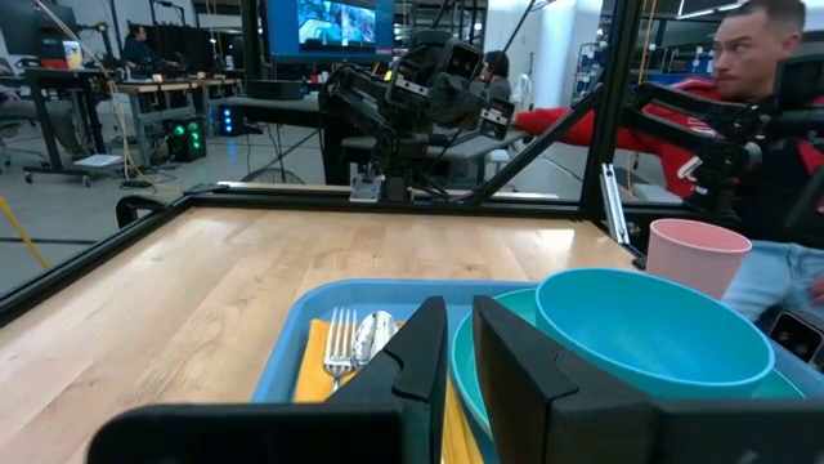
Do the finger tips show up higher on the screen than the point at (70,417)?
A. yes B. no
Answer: A. yes
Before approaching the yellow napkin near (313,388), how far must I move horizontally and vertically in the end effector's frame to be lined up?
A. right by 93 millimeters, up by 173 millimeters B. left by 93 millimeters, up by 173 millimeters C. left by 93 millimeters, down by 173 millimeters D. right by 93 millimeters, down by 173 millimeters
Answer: C. left by 93 millimeters, down by 173 millimeters
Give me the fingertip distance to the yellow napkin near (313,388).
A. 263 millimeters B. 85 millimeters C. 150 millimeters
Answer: A. 263 millimeters
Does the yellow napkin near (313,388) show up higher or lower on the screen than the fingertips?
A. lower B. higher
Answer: A. lower
